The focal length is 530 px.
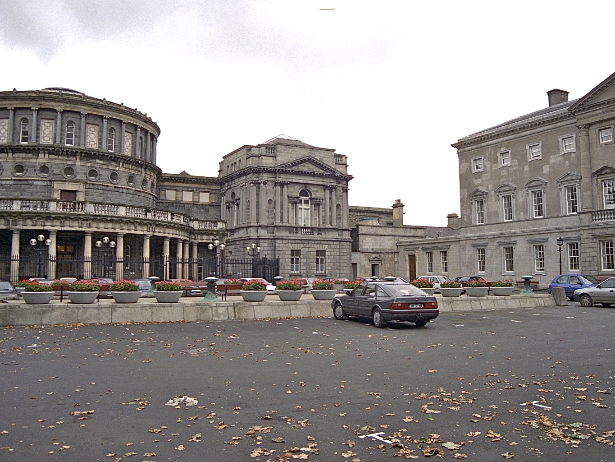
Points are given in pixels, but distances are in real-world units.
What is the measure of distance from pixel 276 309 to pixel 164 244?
30001 mm

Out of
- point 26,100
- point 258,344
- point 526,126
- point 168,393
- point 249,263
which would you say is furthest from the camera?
point 26,100

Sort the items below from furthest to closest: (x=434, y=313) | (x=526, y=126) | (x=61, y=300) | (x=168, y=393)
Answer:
1. (x=526, y=126)
2. (x=61, y=300)
3. (x=434, y=313)
4. (x=168, y=393)

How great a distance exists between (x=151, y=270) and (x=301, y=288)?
31.6 metres

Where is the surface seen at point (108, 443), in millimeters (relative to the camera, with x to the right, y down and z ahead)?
(-2320, 2481, 6166)

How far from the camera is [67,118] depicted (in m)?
53.1

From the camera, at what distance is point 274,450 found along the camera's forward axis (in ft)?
19.5

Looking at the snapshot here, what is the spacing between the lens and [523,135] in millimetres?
44586

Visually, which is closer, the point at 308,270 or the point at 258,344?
the point at 258,344

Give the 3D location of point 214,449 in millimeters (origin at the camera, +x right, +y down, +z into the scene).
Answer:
(-1053, 2478, 5982)

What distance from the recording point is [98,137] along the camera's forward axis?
5479 centimetres

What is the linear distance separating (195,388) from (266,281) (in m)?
26.4

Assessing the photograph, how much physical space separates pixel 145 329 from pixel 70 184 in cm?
3937

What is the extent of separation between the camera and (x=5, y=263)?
44921 mm

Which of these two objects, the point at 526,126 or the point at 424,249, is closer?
the point at 526,126

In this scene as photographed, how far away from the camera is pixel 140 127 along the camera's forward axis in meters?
58.6

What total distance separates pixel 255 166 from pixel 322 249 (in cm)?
1160

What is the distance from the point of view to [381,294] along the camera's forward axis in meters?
18.4

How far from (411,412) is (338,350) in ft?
18.8

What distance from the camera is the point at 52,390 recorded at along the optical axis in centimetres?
870

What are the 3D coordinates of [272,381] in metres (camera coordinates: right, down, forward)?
(-0.64, 2.73, 9.58)

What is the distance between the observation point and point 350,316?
830 inches

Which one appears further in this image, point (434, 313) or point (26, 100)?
point (26, 100)
